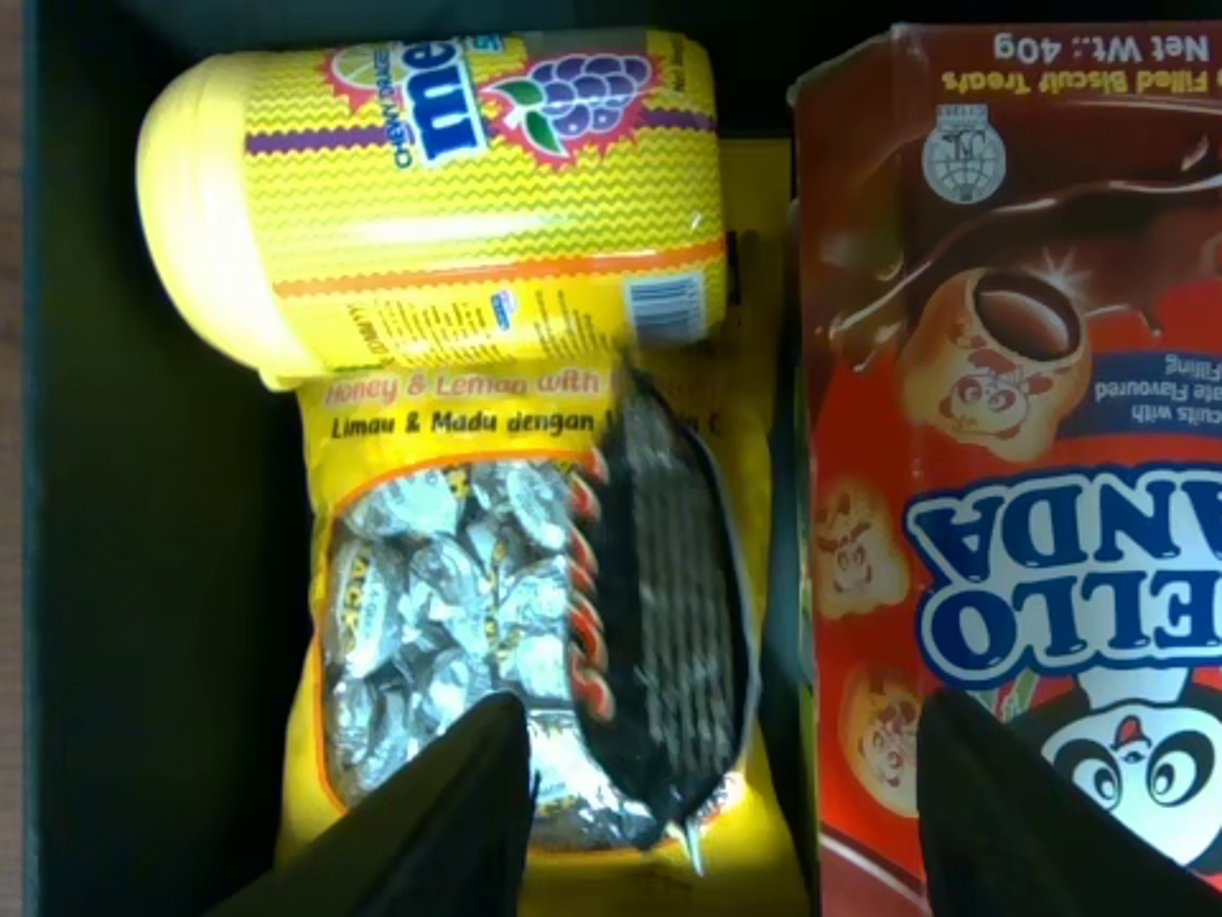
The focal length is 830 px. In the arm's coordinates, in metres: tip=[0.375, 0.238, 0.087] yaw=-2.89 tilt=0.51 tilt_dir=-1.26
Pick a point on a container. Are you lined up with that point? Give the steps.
Container: at (164, 444)
Where the gripper would land: (722, 678)
Gap right in the image: about -0.095 m
Gap up in the image: about 0.040 m
Image right, in the arm's axes = (cos(yaw), sin(yaw)) = (cos(-2.89), sin(-2.89)) = (-0.969, -0.249)
Image up, in the arm's axes = (-sin(yaw), cos(yaw)) = (0.249, -0.969)
Move = gap right * image right + gap up * image up = -0.095 * (-0.969, -0.249) + 0.040 * (0.249, -0.969) = (0.102, -0.015) m
New position = tip + move = (0.375, 0.238) + (0.102, -0.015) = (0.477, 0.223) m
Distance to move = sqrt(0.102^2 + (-0.015)^2) = 0.103 m
Lined up (within 0.02 m)? 0.103 >= 0.02, so no
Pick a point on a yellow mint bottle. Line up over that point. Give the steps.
Yellow mint bottle: at (428, 202)
Where the gripper would land: (722, 678)
Gap right in the image: about -0.044 m
Gap up in the image: about 0.075 m
Image right, in the arm's axes = (cos(yaw), sin(yaw)) = (cos(-2.89), sin(-2.89)) = (-0.969, -0.249)
Image up, in the arm's axes = (-sin(yaw), cos(yaw)) = (0.249, -0.969)
Move = gap right * image right + gap up * image up = -0.044 * (-0.969, -0.249) + 0.075 * (0.249, -0.969) = (0.061, -0.062) m
New position = tip + move = (0.375, 0.238) + (0.061, -0.062) = (0.436, 0.176) m
Distance to move = sqrt(0.061^2 + (-0.062)^2) = 0.087 m
Lined up before moving (within 0.02 m)? 0.087 >= 0.02, so no
